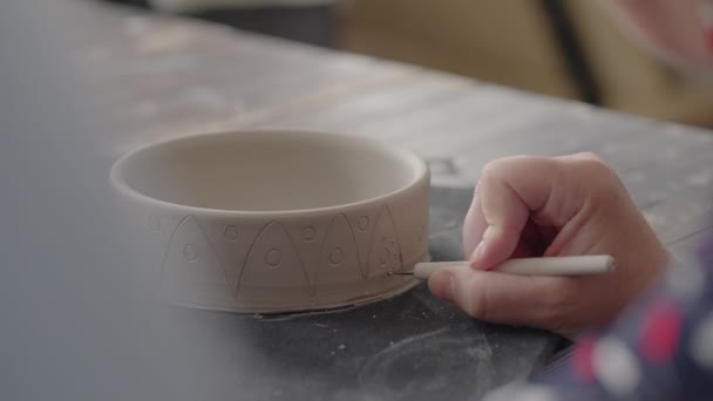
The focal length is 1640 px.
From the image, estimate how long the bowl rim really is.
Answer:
Probably 16.9 cm.
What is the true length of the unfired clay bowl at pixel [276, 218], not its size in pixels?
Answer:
15.1 cm end to end.
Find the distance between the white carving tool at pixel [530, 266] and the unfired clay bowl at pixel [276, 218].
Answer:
My estimate is 12.7 cm.
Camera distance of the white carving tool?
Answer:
About 80.3 cm from the camera.
